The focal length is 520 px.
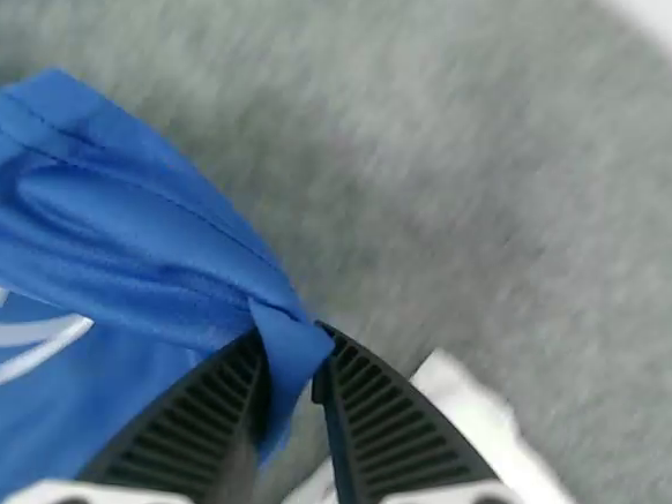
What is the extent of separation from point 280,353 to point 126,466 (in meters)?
0.04

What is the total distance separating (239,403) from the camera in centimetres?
10.2

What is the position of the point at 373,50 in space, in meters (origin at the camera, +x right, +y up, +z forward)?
(0.018, 0.099, 0.255)

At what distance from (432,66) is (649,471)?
27.6cm

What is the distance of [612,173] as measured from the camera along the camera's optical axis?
0.30 meters

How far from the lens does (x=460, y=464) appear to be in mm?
85

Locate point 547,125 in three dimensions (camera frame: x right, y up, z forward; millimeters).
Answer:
(116, 70, 286)

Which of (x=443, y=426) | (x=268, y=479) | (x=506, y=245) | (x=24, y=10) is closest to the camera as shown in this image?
(x=443, y=426)

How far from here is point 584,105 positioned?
29.3 cm

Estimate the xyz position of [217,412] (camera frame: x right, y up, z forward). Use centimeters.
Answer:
(-2.2, -3.0, 9.8)

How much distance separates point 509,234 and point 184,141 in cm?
17.4

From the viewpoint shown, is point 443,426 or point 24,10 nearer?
point 443,426

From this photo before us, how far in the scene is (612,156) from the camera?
0.30 m

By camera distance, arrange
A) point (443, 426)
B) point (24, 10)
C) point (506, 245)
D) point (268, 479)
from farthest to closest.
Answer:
point (506, 245) > point (268, 479) > point (24, 10) > point (443, 426)

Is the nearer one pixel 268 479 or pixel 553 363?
pixel 268 479

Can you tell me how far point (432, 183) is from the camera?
0.876ft

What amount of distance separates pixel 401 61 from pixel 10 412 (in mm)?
225

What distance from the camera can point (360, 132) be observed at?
0.26 metres

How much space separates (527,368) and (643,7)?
220 millimetres

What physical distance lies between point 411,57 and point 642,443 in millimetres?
266

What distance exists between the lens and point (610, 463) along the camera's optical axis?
31.0cm

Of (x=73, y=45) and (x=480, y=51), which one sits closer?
(x=73, y=45)

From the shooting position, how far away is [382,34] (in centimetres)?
25.6
